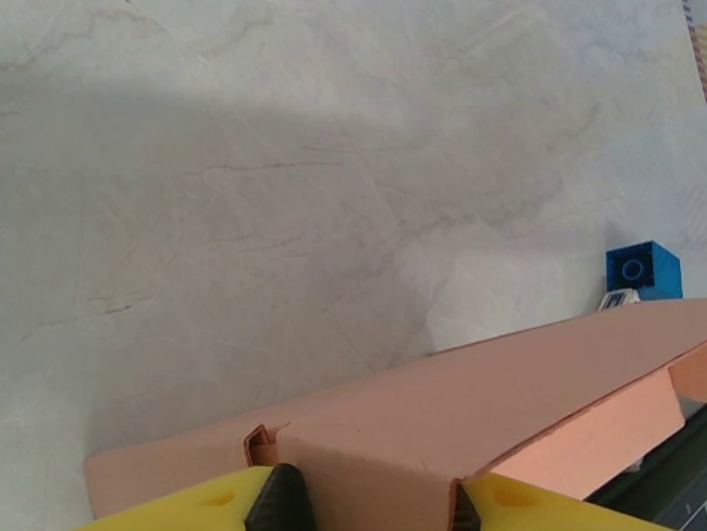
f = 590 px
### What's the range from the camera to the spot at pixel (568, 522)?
7.0 centimeters

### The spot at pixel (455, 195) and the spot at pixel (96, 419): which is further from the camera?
The spot at pixel (455, 195)

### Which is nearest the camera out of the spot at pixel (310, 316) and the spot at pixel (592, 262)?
The spot at pixel (310, 316)

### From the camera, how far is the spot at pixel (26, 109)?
17.9 centimeters

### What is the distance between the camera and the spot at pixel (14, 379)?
16.1 centimeters

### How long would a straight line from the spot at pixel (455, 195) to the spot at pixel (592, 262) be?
13.2 centimeters

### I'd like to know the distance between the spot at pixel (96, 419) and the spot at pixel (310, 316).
8.6 centimeters

